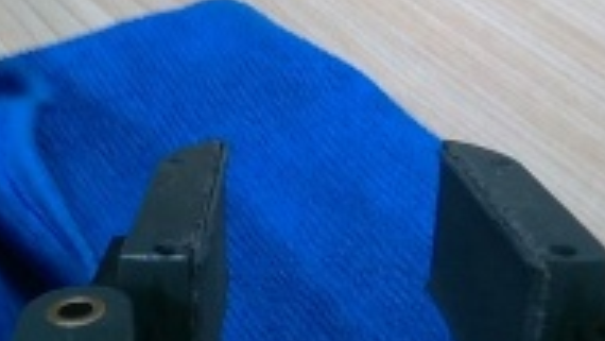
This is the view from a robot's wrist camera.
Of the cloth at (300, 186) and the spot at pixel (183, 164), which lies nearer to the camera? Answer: It looks like the spot at pixel (183, 164) is nearer.
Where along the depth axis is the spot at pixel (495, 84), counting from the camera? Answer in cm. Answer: Looks like 20.9 centimetres.
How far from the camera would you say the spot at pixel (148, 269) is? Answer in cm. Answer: I'd say 7.1 centimetres.
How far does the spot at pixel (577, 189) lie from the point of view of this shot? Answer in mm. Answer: 187 millimetres, roughly.
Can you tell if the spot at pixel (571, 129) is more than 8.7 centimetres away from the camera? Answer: yep
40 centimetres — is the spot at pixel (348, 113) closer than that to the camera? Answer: yep
